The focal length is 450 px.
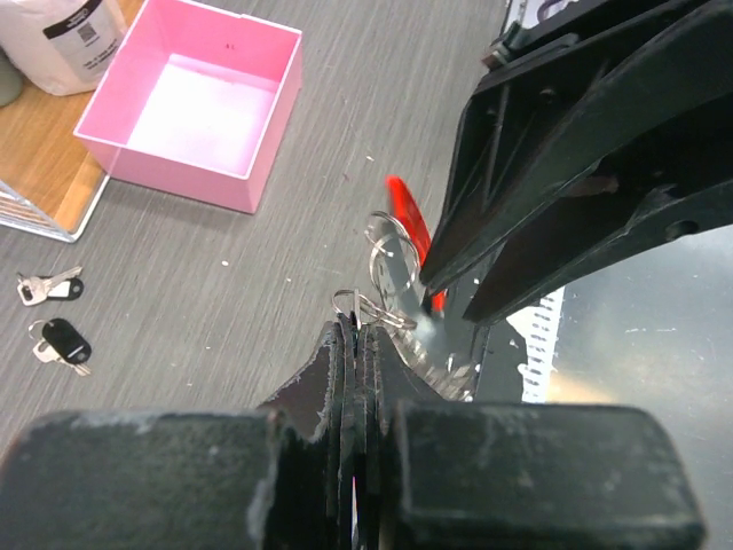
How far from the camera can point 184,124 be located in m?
0.461

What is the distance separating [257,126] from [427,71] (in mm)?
211

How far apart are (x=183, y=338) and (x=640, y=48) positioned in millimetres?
387

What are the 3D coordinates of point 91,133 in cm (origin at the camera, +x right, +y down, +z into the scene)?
(-24.0, -12.5, 38.6)

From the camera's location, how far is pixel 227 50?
1.514ft

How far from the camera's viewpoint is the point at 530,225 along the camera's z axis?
18.3cm

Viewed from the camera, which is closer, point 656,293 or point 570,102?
point 570,102

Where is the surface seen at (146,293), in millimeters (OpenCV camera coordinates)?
(-202, 15, 407)

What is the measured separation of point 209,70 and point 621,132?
0.470 metres

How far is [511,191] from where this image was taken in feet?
0.476

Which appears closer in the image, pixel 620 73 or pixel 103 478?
pixel 103 478

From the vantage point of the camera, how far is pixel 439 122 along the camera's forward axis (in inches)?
19.90

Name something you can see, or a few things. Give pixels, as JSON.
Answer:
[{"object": "ring", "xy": [357, 308]}, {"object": "red strap fob", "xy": [408, 219]}]

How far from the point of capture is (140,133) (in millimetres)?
451

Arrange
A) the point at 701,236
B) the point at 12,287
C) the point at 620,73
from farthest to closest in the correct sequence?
1. the point at 701,236
2. the point at 12,287
3. the point at 620,73

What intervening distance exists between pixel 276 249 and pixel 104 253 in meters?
0.157

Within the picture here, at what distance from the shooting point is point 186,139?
1.495ft

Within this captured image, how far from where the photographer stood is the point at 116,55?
0.394m
